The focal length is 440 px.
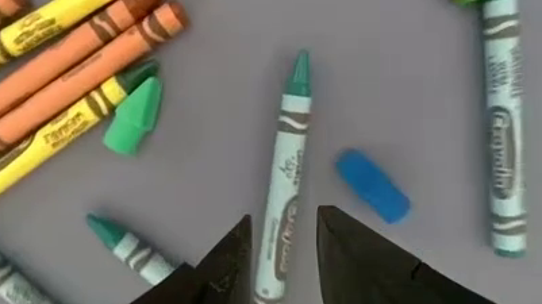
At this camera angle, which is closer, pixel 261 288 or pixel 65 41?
pixel 65 41

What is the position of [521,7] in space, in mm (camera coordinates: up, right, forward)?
(43, 75, 137)

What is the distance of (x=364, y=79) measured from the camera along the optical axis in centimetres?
13.9

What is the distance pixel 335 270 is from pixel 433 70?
0.267ft

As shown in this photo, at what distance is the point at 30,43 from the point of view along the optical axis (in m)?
0.122

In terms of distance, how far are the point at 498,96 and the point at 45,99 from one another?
13.5 cm

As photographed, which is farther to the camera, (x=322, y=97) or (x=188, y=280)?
(x=322, y=97)

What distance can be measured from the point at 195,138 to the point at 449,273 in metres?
0.098

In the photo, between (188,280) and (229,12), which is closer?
(188,280)

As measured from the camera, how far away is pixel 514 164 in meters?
0.140

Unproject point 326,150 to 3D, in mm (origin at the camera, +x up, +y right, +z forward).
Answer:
(0, 17, 143)

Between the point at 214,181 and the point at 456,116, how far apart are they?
0.261 feet

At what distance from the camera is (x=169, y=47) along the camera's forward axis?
0.132 m

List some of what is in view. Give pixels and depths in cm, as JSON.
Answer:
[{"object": "teal crayon", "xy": [283, 174], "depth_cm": 13.6}]

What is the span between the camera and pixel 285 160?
5.30 inches

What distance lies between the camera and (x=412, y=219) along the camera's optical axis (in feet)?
0.492

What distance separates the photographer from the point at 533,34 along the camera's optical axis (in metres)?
0.139

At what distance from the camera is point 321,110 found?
140mm
